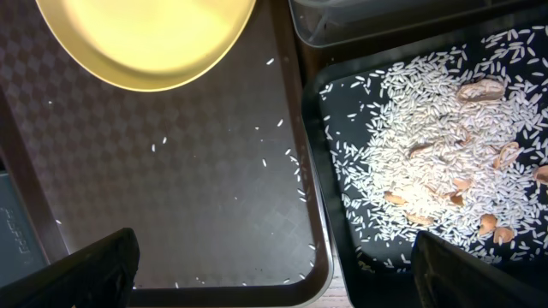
Please find the distance between the black tray @ <372, 287> and the gripper's fingertips.
Answer: Roughly 17.7 centimeters.
